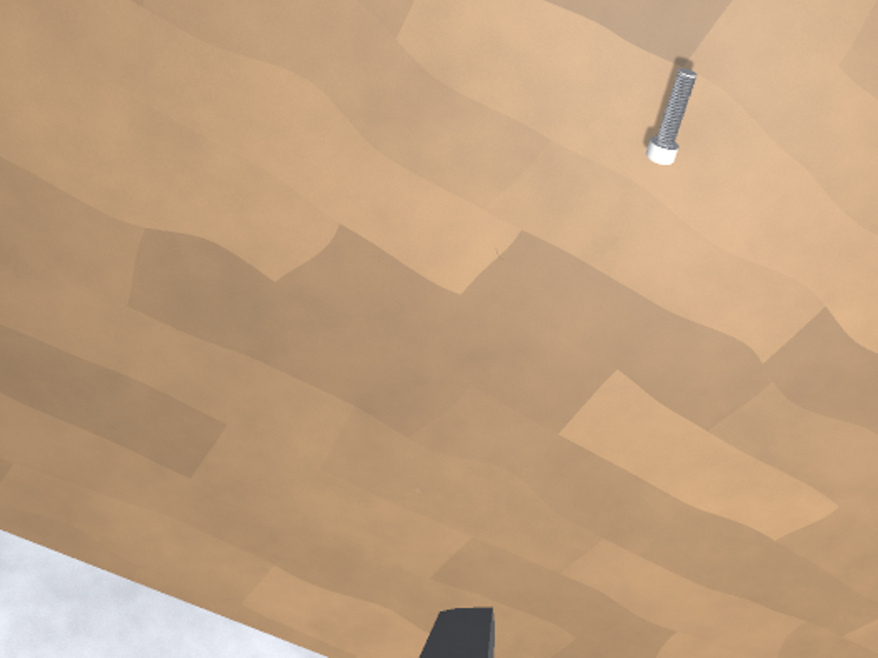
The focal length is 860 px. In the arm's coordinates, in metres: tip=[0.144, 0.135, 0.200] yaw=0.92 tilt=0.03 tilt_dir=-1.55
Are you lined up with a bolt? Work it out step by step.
Bolt: pixel (672, 120)
Spot straight below the gripper: (660, 47)
Offset right in the picture ≈ 0.005 m
Offset up in the picture ≈ -0.028 m
Picture right, in the arm's axes = (cos(yaw), sin(yaw)) = (cos(0.92), sin(0.92)) = (0.606, 0.796)
Picture up, in the arm's axes = (-sin(yaw), cos(yaw)) = (-0.796, 0.606)
Move = offset right * picture right + offset up * picture up = 0.005 * (0.606, 0.796) + (-0.028) * (-0.796, 0.606) = (0.025, -0.013) m
Goal = tip + move = (0.144, 0.135) + (0.025, -0.013) = (0.169, 0.122) m
Distance to move = sqrt(0.025^2 + (-0.013)^2) = 0.028 m
Lined up (within 0.02 m)? 0.028 >= 0.02, so no
